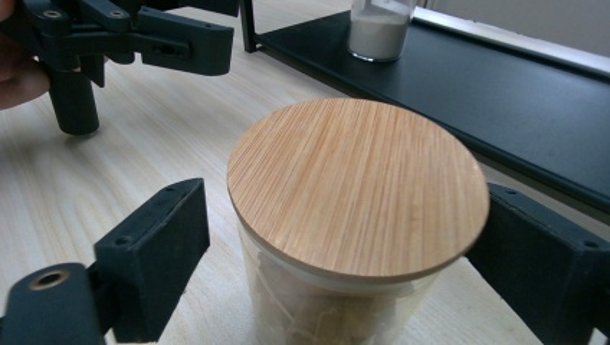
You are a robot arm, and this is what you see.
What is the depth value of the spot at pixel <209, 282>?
16.9 centimetres or so.
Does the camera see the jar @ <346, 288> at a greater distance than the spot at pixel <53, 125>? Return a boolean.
False
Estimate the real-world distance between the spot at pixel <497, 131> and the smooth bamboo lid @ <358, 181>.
Somewhere around 23.1 centimetres.
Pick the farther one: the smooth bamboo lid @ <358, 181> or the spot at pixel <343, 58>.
The spot at pixel <343, 58> is further away.
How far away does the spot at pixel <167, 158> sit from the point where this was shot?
The depth is 24.6 centimetres.
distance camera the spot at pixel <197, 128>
Around 28.2 centimetres.
